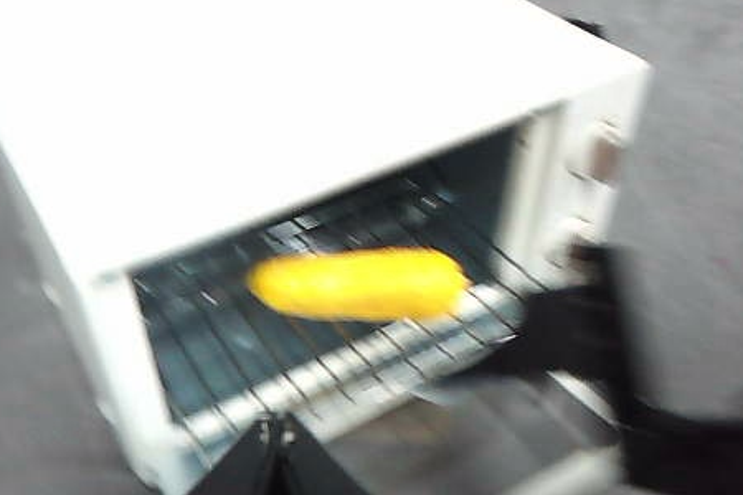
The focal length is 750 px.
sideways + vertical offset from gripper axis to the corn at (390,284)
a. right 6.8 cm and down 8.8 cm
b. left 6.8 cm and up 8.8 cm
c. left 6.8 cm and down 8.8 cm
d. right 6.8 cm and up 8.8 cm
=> a
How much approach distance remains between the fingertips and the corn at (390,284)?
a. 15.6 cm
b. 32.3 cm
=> b
